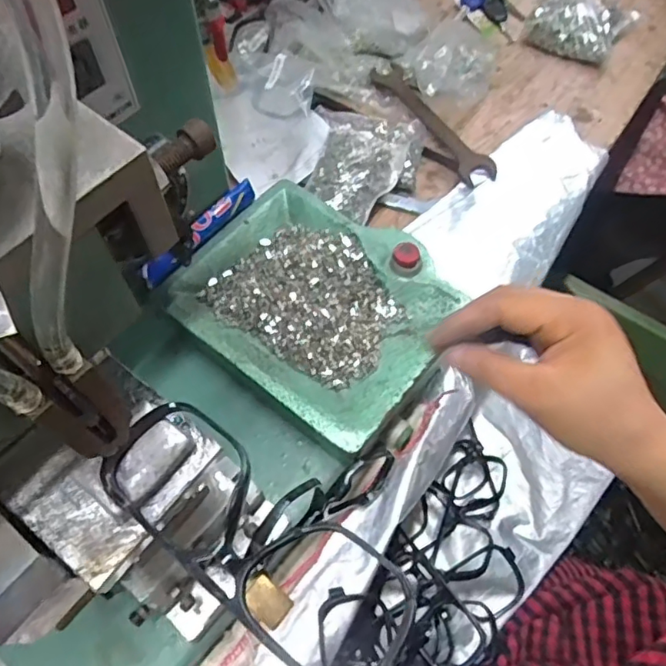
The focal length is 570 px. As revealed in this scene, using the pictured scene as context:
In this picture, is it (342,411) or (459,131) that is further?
(459,131)

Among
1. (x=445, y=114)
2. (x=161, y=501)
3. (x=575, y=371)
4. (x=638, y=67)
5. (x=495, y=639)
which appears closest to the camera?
(x=161, y=501)

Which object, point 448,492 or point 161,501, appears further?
point 448,492

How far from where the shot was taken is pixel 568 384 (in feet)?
0.969

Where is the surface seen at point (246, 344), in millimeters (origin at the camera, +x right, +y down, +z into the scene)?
(-63, 8, 409)

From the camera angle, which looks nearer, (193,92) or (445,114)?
(193,92)

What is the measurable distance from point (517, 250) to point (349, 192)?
6.89 inches

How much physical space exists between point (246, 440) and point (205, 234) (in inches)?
6.48

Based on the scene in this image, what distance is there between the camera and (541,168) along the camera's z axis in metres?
0.647

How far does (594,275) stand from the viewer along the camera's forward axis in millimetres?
2187

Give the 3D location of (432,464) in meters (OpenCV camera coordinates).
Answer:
(0.078, 0.102, 0.441)

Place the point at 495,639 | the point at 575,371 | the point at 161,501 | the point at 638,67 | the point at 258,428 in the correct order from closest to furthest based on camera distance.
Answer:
1. the point at 161,501
2. the point at 575,371
3. the point at 258,428
4. the point at 495,639
5. the point at 638,67

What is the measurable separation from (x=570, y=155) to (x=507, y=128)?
82mm

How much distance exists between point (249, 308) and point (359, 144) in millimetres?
244

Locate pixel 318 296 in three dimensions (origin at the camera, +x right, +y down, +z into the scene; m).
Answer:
(-0.011, -0.028, 0.429)

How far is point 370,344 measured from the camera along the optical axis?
0.416 metres

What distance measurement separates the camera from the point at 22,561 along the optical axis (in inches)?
8.69

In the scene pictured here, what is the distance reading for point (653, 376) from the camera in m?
1.538

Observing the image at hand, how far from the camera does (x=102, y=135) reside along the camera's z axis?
16.9 cm

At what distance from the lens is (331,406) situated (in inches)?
15.19

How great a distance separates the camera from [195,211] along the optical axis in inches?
17.03

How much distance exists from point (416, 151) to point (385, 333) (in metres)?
0.282

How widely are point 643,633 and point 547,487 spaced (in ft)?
0.571
